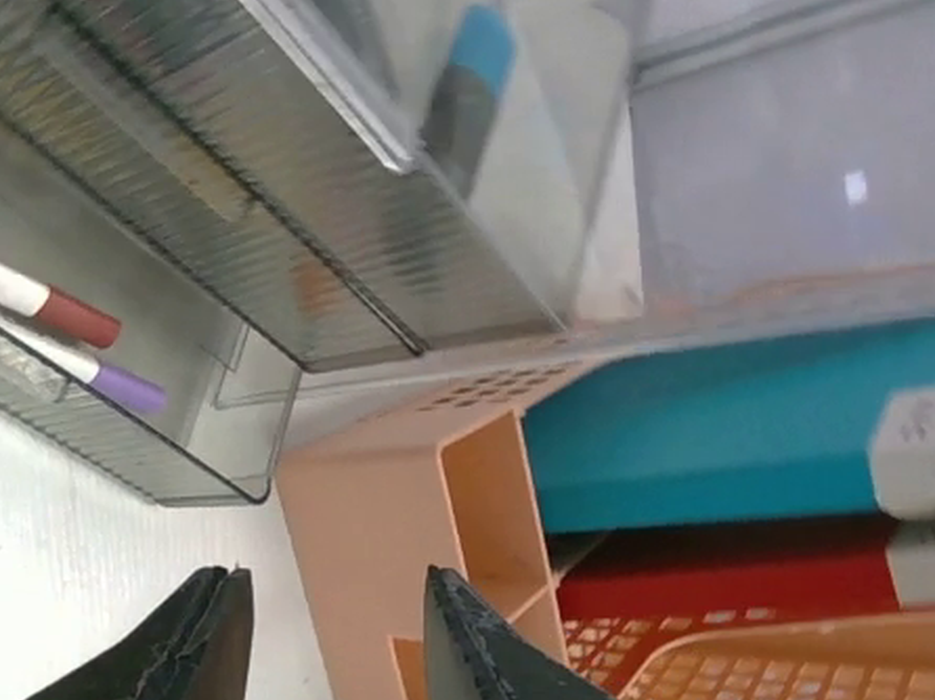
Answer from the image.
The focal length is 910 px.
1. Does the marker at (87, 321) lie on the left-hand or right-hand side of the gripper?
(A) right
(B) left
B
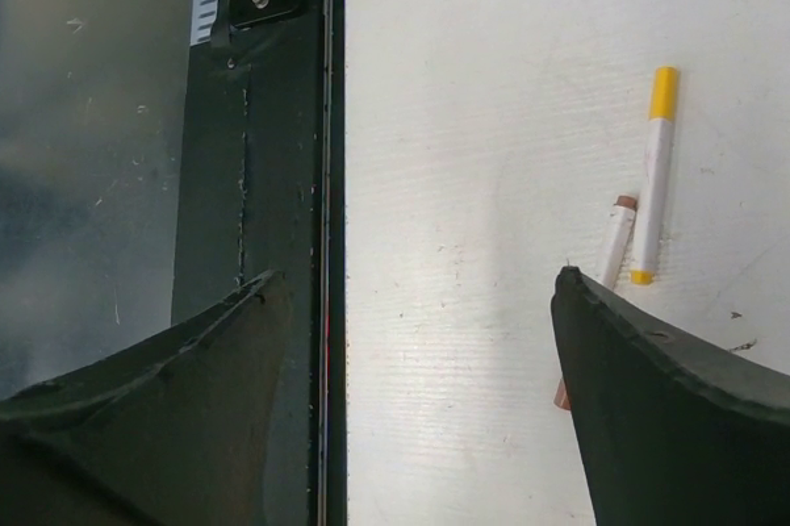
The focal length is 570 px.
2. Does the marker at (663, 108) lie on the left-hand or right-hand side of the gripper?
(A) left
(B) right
B
